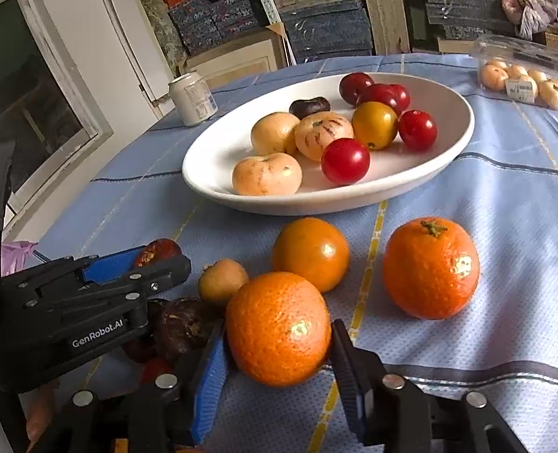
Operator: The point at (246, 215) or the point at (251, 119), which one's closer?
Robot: the point at (246, 215)
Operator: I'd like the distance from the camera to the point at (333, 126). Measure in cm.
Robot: ~19.3 cm
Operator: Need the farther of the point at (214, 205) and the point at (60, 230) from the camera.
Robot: the point at (60, 230)
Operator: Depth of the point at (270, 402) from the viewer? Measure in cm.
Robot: ~11.0 cm
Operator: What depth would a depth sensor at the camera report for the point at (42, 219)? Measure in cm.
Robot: ~91.2 cm
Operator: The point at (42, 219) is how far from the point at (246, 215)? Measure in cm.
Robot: ~120.8 cm
